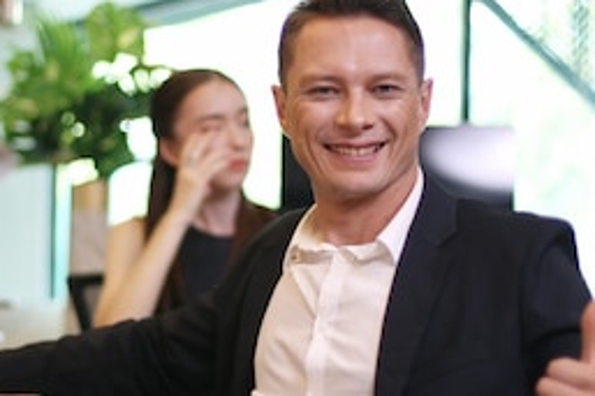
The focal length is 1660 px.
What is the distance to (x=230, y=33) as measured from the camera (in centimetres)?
543

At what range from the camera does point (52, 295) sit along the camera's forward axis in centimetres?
562

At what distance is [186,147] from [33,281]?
75.1 inches

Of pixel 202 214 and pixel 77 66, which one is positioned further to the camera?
pixel 77 66

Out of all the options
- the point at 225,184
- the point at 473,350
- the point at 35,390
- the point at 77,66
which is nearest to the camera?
the point at 473,350

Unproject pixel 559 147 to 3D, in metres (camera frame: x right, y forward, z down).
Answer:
(0.83, 5.34, -0.16)

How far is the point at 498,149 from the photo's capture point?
498 cm

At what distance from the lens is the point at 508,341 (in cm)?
220

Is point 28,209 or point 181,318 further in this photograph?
point 28,209

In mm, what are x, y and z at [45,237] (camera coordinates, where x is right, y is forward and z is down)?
(-858, 5608, 134)

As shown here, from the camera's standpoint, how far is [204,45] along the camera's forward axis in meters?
5.45

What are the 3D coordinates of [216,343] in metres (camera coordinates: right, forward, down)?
(-0.13, 2.64, 0.23)

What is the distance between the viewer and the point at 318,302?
2.36 meters

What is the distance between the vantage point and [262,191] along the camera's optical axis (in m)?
5.38

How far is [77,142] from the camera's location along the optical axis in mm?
5315

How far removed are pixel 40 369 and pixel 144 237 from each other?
1219mm

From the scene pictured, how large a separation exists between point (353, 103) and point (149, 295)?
1336 mm

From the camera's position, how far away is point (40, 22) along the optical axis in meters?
5.39

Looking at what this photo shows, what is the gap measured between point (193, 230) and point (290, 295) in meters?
1.42

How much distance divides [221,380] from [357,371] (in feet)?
1.12

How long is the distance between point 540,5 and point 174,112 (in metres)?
1.79

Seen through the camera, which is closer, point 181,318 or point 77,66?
point 181,318

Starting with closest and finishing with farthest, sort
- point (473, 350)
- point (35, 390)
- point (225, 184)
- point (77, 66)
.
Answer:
1. point (473, 350)
2. point (35, 390)
3. point (225, 184)
4. point (77, 66)
